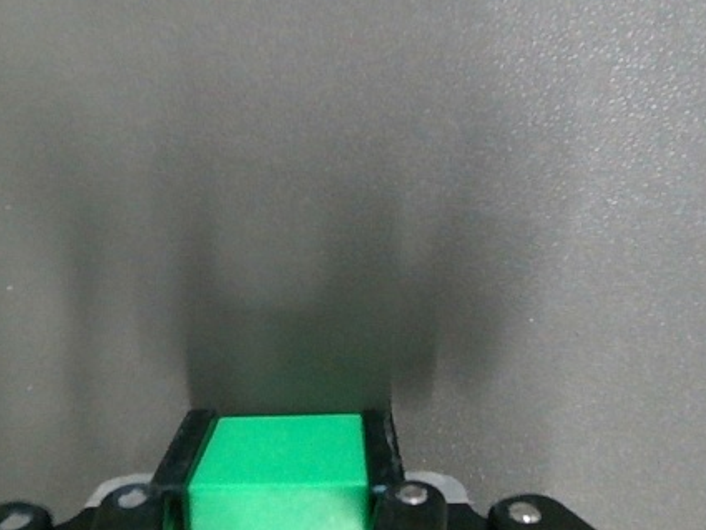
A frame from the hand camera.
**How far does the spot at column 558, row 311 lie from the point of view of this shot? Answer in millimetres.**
Depth: 146mm.

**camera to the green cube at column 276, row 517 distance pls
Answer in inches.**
Roughly 4.8in from the viewpoint.

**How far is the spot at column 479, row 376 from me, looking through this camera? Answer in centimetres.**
15.0cm or so.

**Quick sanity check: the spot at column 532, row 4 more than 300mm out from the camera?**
no

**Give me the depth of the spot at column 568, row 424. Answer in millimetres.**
The depth is 150mm.

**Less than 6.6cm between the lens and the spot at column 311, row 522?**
no

